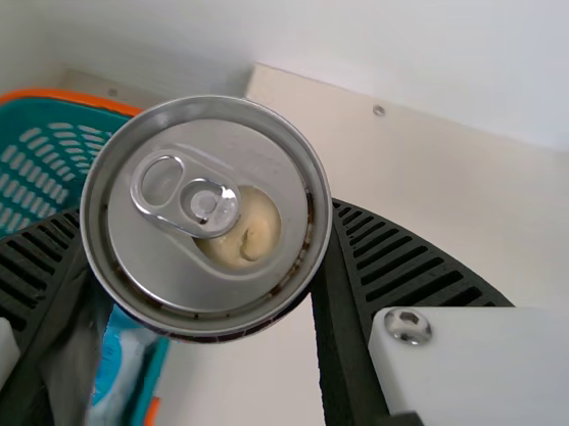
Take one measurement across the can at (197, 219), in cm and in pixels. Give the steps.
Physical size: about 6.3 cm
Edge pixels: (81, 219), (331, 219)
Size in the image = 331 - 81 = 250 px
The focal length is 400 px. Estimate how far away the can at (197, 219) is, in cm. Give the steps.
Depth = focal length * physical size / size in the image = 400 * 6.3 / 250 = 10.1 cm
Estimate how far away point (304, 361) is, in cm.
40.2
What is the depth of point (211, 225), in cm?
9.8
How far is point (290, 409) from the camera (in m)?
0.384
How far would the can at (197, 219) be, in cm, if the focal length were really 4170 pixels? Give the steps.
Depth = focal length * physical size / size in the image = 4170 * 6.3 / 250 = 105.1 cm
